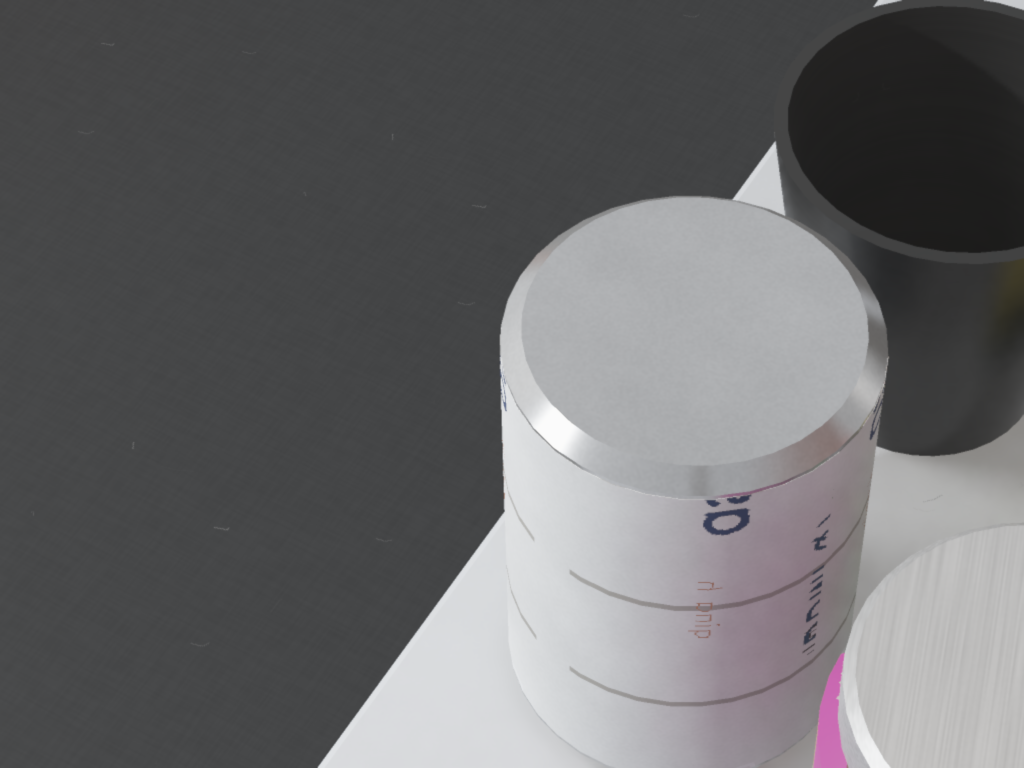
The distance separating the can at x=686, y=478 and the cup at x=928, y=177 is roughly 17.3 centimeters.
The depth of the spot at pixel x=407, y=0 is 185.1 centimeters.
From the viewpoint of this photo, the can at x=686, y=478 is 53.3 centimeters away.
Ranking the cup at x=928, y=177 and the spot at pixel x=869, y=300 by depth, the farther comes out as the cup at x=928, y=177.
